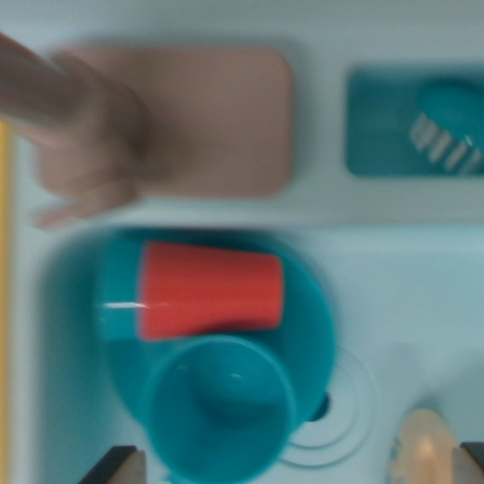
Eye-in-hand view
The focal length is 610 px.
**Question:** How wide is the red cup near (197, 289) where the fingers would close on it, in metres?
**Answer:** 0.033 m

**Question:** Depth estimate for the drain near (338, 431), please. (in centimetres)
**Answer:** 28.3 cm

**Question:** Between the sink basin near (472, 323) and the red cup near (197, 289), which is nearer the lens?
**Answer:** The red cup

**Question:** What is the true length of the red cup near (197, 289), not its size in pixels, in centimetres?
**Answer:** 5.5 cm

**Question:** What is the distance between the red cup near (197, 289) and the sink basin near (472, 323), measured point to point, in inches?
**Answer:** 4.9 in

